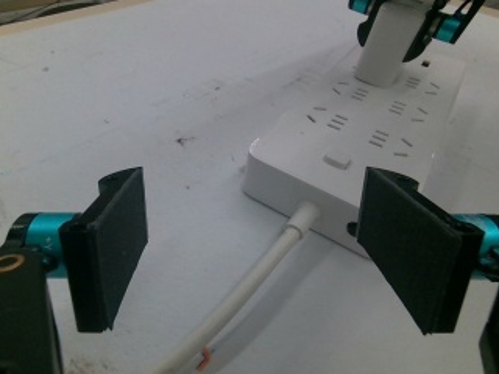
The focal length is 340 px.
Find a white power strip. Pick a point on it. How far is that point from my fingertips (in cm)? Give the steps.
Where the fingertips would meet: at (252, 209), depth ≈ 11.4 cm
White power strip: at (367, 125), depth ≈ 20.4 cm
Forward = object depth − fingertip depth = 20.4 − 11.4 = 9.0 cm
Right of the fingertips ≈ 7.7 cm
Down from the fingertips ≈ -4.5 cm
Straight-line distance = √(forward² + right² + down²) = √(9.0² + 7.7² + (-4.5)²) = 12.7 cm
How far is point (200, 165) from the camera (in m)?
0.214
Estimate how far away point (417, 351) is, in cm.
14.1
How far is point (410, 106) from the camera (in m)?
0.222
